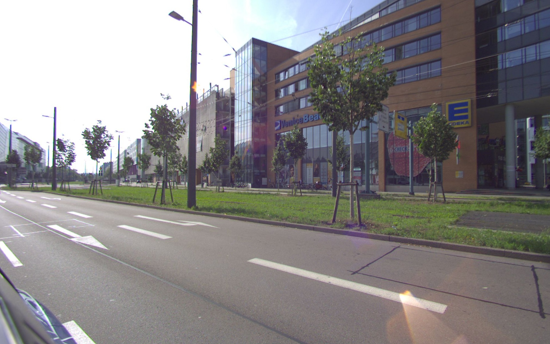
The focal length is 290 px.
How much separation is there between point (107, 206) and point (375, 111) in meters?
14.6

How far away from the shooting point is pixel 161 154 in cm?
1585

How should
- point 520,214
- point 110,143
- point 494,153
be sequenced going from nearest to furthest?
1. point 520,214
2. point 110,143
3. point 494,153

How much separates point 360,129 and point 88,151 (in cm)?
2420

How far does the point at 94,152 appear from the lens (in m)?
23.8

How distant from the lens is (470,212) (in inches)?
546

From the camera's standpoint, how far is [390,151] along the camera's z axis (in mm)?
38317

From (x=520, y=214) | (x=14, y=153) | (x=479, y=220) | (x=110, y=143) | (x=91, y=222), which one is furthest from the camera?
(x=14, y=153)

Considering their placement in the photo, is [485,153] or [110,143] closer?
[110,143]

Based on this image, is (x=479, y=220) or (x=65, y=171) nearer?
(x=479, y=220)

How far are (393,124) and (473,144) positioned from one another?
13.6 m

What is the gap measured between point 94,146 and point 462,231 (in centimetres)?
2576

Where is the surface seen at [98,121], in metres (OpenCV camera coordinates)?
(-14.83, -4.10, 23.82)

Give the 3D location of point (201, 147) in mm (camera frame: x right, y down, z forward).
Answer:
(-19266, -6328, 74910)

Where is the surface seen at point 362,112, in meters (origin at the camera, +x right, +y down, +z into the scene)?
(2.47, -1.64, 8.12)

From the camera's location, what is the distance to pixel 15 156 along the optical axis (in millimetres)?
45096

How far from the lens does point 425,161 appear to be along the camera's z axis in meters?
35.5

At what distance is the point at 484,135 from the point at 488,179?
30.8 metres

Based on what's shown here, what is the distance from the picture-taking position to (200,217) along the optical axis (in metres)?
10.6

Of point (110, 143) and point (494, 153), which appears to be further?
point (494, 153)

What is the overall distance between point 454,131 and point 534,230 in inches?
387

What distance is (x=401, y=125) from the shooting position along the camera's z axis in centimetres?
2671

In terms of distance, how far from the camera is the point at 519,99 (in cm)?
3123
